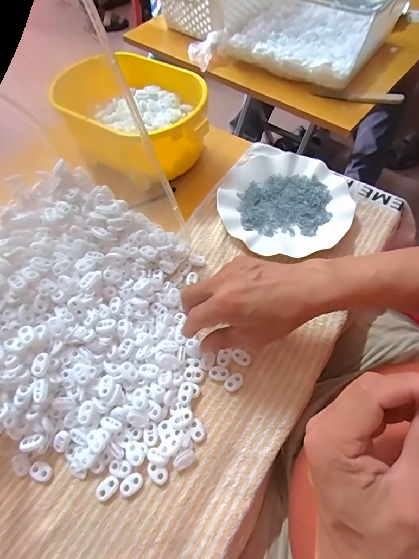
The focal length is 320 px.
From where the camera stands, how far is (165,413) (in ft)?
1.08

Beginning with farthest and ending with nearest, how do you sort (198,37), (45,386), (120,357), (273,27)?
1. (198,37)
2. (273,27)
3. (120,357)
4. (45,386)

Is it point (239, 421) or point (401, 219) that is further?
point (401, 219)

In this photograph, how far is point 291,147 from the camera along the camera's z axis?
4.029 feet

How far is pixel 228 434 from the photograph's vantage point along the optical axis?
321 mm

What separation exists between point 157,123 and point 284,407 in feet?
1.37

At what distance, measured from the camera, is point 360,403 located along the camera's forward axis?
17.5 cm

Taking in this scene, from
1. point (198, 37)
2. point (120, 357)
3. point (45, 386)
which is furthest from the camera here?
point (198, 37)

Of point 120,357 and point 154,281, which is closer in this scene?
point 120,357

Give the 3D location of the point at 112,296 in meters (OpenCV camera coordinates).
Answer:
(-0.112, 0.019, 0.366)

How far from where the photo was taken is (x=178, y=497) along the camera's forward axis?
0.979 ft

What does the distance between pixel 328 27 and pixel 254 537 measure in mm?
917

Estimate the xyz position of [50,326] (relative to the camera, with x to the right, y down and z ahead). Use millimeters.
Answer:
(-162, 49, 324)

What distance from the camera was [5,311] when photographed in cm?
31.9

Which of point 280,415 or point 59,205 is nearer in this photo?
point 280,415

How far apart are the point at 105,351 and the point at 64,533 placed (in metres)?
0.16

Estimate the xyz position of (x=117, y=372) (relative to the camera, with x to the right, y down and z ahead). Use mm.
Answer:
(-97, 98, 332)

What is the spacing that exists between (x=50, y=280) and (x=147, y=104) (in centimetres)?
32.1

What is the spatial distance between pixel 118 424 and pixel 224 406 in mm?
110

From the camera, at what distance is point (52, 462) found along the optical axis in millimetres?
318

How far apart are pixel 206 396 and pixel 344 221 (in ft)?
0.97

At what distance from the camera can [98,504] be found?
0.30m

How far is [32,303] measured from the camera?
330 mm
